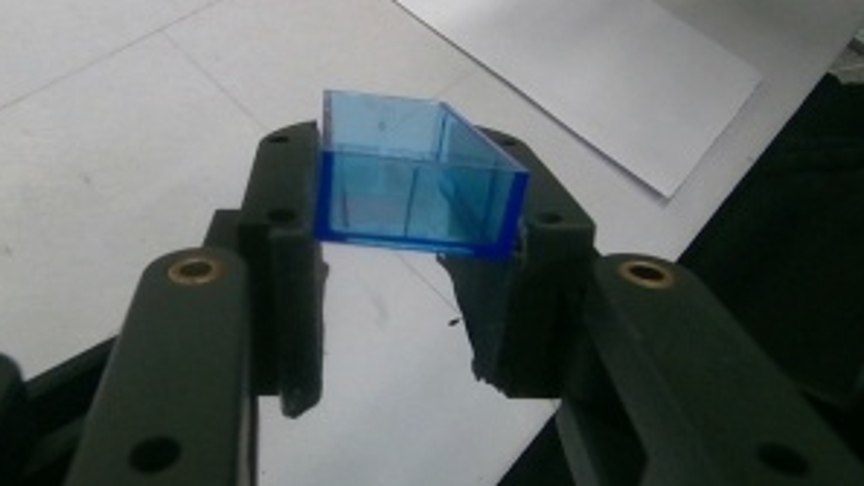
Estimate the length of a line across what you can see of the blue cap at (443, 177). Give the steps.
True size ≈ 3.0 cm
Opposite edges: (322, 164), (524, 186)
Size in the image = √((524 - 322)² + (186 - 164)²) = 203 px
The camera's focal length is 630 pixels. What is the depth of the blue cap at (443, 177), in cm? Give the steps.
Depth = focal length · true size / size in the image = 630 · 3.0 / 203 = 9.3 cm
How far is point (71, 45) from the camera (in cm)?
23.6
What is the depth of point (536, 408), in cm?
19.5
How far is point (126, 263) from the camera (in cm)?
19.6
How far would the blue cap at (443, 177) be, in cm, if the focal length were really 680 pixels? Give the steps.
Depth = focal length · true size / size in the image = 680 · 3.0 / 203 = 10.0 cm
